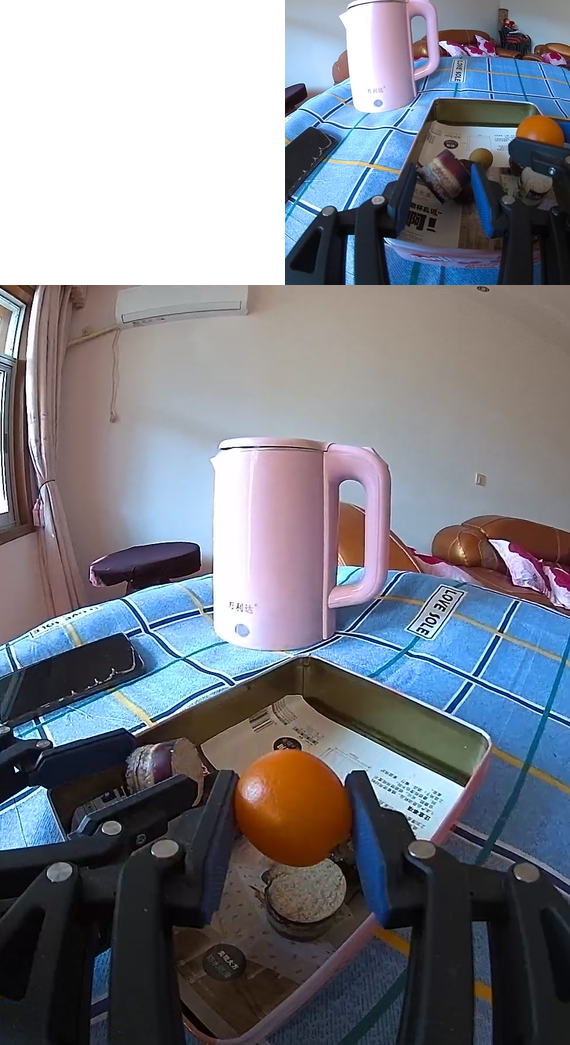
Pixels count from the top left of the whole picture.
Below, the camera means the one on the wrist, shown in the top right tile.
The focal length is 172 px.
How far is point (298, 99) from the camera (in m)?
1.18
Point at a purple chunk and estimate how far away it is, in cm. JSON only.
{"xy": [445, 175], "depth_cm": 11.4}
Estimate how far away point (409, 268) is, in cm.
9.5
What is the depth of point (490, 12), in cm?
343.9
